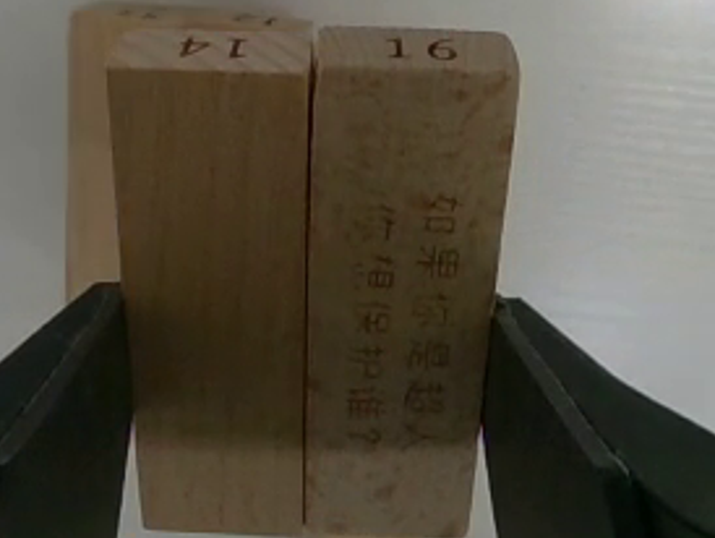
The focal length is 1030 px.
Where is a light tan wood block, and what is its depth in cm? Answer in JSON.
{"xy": [207, 103], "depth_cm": 12.3}
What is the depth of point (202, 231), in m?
0.131
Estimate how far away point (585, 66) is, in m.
0.226
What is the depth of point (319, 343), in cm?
13.7
